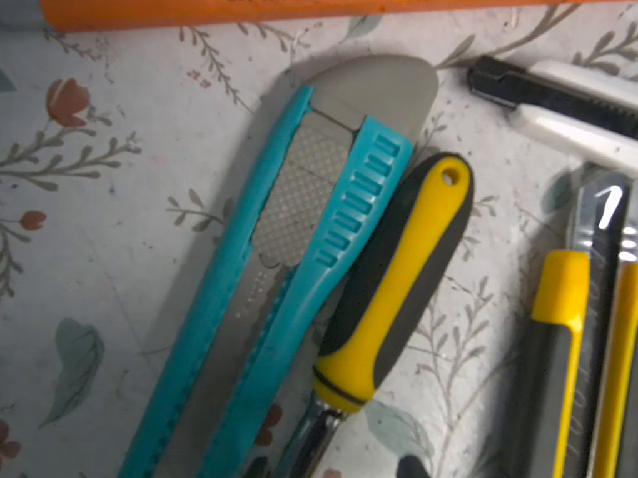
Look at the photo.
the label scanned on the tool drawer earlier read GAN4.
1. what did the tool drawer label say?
the tool drawer label said GAN4.
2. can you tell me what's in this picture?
several hand tools, including utility knives and what looks like a screwdriver, are lying on a floral-patterned surface, with something orange along the top edge.
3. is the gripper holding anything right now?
nothing that i can see
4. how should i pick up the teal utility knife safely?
grip it by the teal body and make sure the blade is fully retracted first.
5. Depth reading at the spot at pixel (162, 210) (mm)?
116 millimeters.
